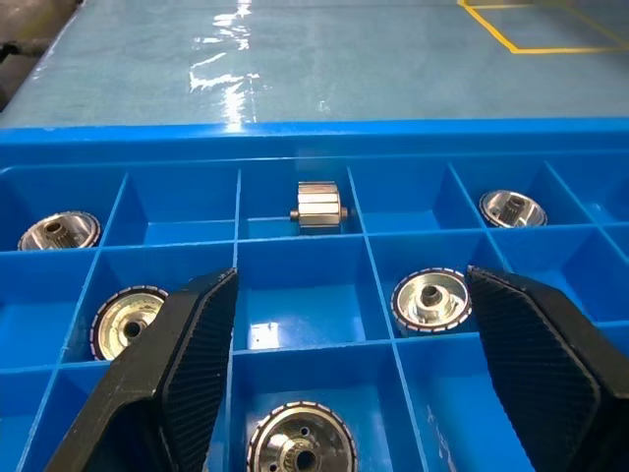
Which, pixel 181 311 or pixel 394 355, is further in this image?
pixel 394 355

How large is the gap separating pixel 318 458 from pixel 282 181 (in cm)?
12.3

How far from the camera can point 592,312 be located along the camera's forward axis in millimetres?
181

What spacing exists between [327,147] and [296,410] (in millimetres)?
116

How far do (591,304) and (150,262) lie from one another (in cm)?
20.3

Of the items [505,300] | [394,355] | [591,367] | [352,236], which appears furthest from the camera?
[352,236]

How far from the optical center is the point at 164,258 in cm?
16.4

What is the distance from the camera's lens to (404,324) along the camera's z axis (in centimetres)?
15.8

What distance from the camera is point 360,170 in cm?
19.9

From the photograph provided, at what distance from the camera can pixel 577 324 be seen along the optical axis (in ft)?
0.229

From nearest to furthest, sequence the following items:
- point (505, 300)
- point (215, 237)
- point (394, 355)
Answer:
point (505, 300) < point (394, 355) < point (215, 237)

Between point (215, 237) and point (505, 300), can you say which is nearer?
point (505, 300)

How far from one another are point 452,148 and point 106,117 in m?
0.249

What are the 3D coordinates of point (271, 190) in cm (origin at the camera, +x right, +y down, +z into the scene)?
(-2.0, -2.3, 19.8)

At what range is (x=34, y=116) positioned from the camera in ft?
0.952

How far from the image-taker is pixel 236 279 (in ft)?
0.331

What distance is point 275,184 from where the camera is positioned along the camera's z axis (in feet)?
0.642

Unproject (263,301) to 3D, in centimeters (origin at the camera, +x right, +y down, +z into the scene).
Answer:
(-2.2, 3.1, 18.2)

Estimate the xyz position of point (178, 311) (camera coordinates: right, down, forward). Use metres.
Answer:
(-0.025, 0.015, 0.075)

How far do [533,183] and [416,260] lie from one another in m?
0.091

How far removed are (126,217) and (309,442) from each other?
0.125 meters

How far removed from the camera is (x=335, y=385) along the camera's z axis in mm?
154

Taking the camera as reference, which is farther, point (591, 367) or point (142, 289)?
point (142, 289)
